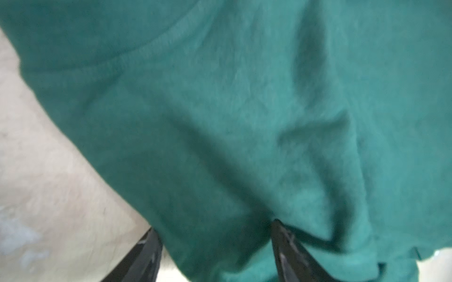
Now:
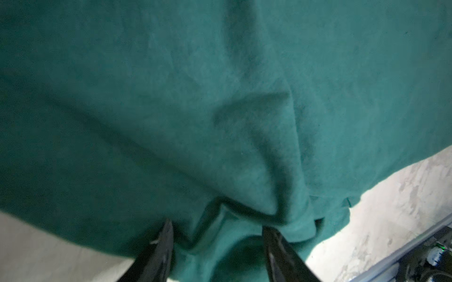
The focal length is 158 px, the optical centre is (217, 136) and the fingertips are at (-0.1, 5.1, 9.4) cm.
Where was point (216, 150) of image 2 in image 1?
[278, 168]
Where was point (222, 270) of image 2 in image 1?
out of view
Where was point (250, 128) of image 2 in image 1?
[312, 153]
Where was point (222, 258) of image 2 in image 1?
[267, 280]
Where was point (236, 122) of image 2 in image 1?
[298, 145]
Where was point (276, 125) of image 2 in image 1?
[340, 154]
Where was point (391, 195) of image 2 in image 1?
out of view
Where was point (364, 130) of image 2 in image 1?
[436, 173]
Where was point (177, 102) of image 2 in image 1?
[249, 122]
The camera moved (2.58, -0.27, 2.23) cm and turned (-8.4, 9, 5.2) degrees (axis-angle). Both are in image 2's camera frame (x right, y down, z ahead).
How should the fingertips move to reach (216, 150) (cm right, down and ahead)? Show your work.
Same point in image 1: (278, 168)
Lens distortion: small
Without the rotation = (278, 168) rotated by (8.4, -9, -5.2) degrees = (252, 139)
Shift in x = 252 - 216 = 36 px
Pixels from centre = 252 - 217 = 35 px
Depth = (focal length * move right - pixels from centre * move ahead) / shift = (158 * 2.58 - 35 * 2.23) / 36 = (407.64 - 78.05) / 36 = 329.59 / 36 = 9.2 cm
Right of the camera = (x - centre x) * depth / focal length = (216 - 217) * 9.2 / 158 = -0.1 cm
Down from the camera = (y - centre y) * depth / focal length = (150 - 136) * 9.2 / 158 = 0.8 cm
From the fingertips = (right, down, depth) - fingertips = (-0.1, 0.8, 9.2) - (-0.1, 5.1, 9.4) = (0.0, -4.3, -0.2) cm
Would the fingertips close on that exact spot? no
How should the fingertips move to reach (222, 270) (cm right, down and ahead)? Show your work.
Same point in image 1: out of view, so can't triangulate
Depth by eye ≈ 10.8 cm
Right of the camera ≈ 0.3 cm
Down from the camera ≈ 8.6 cm
From the fingertips = (right, down, depth) - fingertips = (0.3, 8.6, 10.8) - (-0.1, 5.1, 9.4) = (0.4, 3.5, 1.4) cm
Would the fingertips close on that exact spot? no
